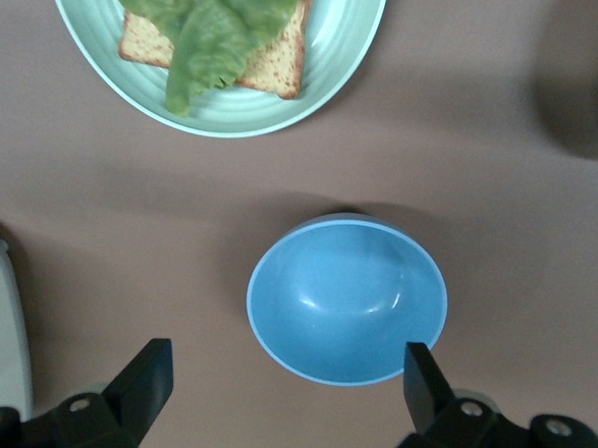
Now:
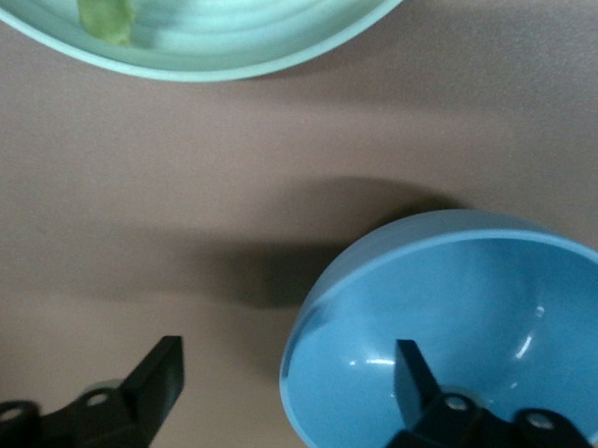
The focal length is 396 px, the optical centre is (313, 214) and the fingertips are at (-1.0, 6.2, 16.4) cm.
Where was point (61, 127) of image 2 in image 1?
[141, 152]
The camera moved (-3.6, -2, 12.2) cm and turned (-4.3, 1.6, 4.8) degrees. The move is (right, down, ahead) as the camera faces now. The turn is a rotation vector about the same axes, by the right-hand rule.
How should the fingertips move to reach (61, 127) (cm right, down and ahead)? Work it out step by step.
Same point in image 1: (141, 152)
Lens distortion: small
Corrected for the turn = (141, 152) rotated by (4.3, -1.6, -4.8) degrees = (119, 136)
Disparity in x = 119 − 61 = 58 px
Pixels from centre = 119 − 313 = -194 px
Depth = (focal length × move right − pixels from centre × move ahead) ÷ disparity = (396 × (-3.6) − (-194) × 12.2) ÷ 58 = (-1425.6 − (-2366.8)) ÷ 58 = 941.2 ÷ 58 = 16.2 cm
Right of the camera = (x − centre x) × depth ÷ focal length = (61 − 313) × 16.2 ÷ 396 = -10.3 cm
Down from the camera = (y − centre y) × depth ÷ focal length = (127 − 214) × 16.2 ÷ 396 = -3.6 cm
From the fingertips = (right, down, depth) − fingertips = (-10.3, -3.6, 16.2) − (-1.0, 6.2, 16.4) = (-9.3, -9.8, -0.2) cm
Between the fingers? no
